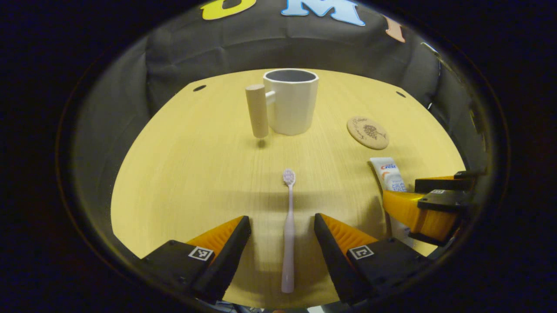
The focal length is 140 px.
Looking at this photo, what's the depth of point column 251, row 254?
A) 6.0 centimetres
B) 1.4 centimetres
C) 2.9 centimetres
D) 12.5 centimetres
D) 12.5 centimetres
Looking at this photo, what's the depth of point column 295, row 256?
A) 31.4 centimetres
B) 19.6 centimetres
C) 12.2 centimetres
C) 12.2 centimetres
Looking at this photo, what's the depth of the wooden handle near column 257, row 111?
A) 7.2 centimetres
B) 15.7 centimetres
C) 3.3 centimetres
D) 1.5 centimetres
B) 15.7 centimetres
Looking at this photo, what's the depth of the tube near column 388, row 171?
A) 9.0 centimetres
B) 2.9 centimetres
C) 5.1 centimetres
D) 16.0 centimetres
D) 16.0 centimetres
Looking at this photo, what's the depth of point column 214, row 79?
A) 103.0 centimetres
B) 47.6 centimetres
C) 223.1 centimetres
B) 47.6 centimetres
